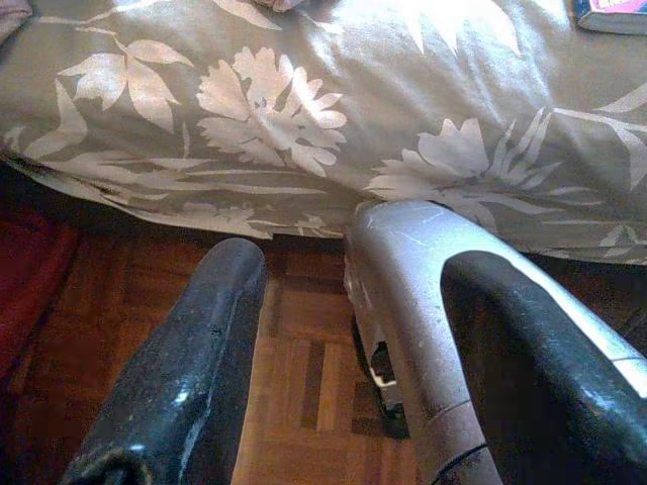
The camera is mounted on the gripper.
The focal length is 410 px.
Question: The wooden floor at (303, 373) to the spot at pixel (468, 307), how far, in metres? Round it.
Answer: 0.57

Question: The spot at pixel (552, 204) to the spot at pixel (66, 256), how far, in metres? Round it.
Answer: 0.68

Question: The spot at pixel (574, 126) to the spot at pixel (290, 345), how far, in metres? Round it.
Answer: 0.48

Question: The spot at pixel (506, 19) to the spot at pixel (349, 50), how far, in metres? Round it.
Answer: 0.10

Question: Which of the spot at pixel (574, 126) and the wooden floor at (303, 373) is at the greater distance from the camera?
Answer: wooden floor at (303, 373)

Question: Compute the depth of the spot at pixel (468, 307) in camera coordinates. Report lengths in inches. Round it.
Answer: 3

